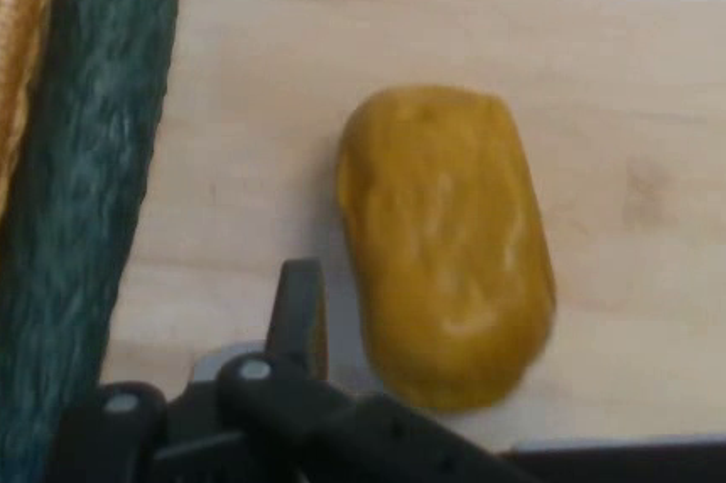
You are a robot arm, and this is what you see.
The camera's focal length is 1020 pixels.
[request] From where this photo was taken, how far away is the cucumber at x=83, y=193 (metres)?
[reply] 0.290 metres from the camera.
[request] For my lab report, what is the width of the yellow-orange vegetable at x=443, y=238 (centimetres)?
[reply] Best guess: 5.3 centimetres.
